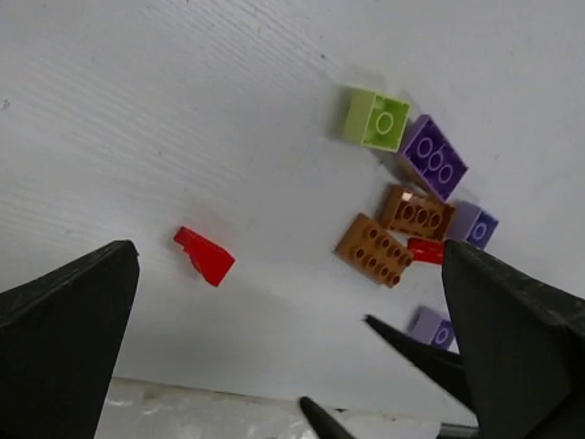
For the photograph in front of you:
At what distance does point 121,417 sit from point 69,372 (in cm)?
21.3

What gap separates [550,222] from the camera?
495mm

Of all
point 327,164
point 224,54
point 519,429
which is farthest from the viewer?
point 327,164

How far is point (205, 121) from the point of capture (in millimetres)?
266

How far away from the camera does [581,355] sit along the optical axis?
0.239ft

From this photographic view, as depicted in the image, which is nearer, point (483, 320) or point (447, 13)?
point (483, 320)

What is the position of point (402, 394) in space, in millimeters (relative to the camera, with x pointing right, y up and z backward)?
(98, -155, -458)

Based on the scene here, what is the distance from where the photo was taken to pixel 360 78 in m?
0.31

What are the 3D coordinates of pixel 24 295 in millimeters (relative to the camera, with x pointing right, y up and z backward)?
(-54, -15, -105)

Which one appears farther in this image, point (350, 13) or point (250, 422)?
point (250, 422)

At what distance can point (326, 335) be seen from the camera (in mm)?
376

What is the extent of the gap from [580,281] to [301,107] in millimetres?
452

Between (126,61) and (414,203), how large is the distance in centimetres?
21.8

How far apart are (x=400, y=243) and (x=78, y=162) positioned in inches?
8.82

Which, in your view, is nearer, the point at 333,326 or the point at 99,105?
the point at 99,105

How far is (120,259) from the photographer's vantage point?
0.467 ft

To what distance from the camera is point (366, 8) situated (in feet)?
0.96

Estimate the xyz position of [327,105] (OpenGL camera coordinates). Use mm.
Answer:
(21, 68, -304)

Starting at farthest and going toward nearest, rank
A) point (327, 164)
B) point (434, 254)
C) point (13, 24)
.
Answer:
point (434, 254), point (327, 164), point (13, 24)

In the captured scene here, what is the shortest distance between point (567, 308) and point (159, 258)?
0.742 ft

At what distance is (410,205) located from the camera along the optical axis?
0.36 m

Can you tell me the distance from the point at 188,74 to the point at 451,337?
1.007 feet

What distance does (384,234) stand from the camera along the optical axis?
1.169 feet
